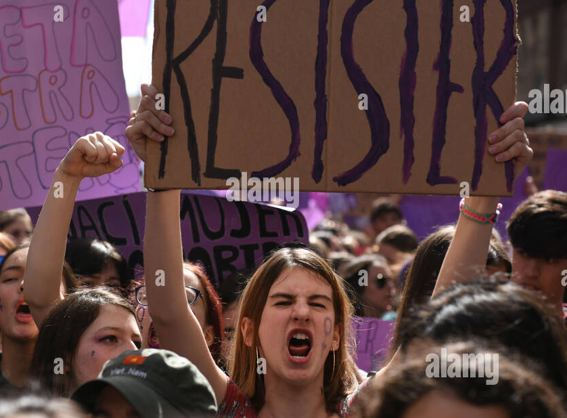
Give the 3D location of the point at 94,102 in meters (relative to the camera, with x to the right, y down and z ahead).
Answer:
(-0.82, -0.46, 4.31)

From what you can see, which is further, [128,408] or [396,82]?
[396,82]

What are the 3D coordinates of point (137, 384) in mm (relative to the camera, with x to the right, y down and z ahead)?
(-265, 317, 1798)

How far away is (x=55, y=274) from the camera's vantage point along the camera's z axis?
2.99 meters

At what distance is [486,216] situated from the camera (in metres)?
2.77

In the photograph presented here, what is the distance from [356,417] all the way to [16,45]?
3.10 m

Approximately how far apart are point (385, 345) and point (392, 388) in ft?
8.44

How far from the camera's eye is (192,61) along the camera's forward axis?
109 inches

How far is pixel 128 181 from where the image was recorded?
4.16m

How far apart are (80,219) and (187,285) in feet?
4.42

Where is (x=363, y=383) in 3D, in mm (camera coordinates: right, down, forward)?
(233, 508, 2905)

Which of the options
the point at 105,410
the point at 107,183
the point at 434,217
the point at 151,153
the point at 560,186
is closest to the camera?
the point at 105,410

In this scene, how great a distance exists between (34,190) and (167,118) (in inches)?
65.2

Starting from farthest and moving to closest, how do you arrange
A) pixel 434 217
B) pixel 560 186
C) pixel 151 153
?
pixel 434 217 → pixel 560 186 → pixel 151 153

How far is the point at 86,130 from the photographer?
14.1ft

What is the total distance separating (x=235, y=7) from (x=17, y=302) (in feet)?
4.40

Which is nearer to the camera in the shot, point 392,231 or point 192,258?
point 192,258

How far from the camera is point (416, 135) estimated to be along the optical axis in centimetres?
277

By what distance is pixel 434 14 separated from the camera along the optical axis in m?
2.79

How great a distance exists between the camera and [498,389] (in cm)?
157

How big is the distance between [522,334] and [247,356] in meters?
1.21

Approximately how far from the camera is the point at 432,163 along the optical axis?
108 inches

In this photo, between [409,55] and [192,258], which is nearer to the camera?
[409,55]
